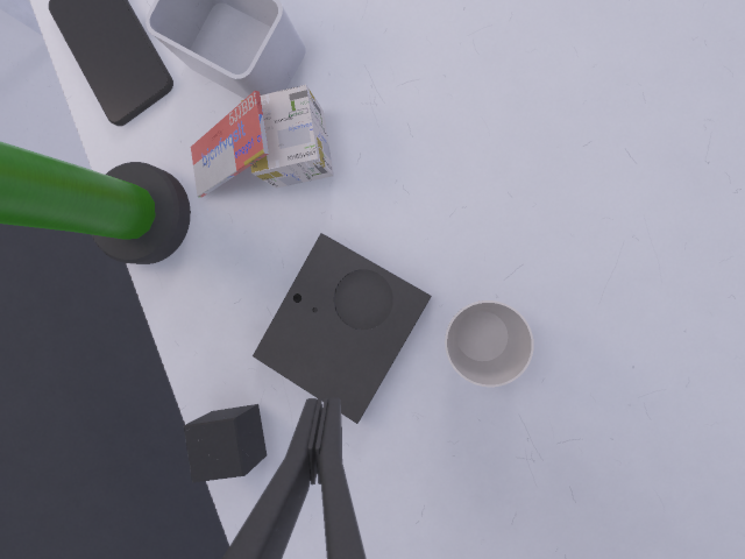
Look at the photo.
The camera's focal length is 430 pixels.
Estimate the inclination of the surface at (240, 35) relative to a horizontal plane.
about 0 deg

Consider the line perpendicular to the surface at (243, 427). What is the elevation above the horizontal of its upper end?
about 0 deg

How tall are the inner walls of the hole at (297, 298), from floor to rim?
about 1.1 cm

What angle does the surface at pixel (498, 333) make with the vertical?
about 90 deg

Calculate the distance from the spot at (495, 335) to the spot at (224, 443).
about 22.5 cm

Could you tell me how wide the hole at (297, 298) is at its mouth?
about 0.8 cm

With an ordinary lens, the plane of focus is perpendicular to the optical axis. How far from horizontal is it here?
about 9 deg

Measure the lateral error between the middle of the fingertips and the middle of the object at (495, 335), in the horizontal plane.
about 7.0 cm

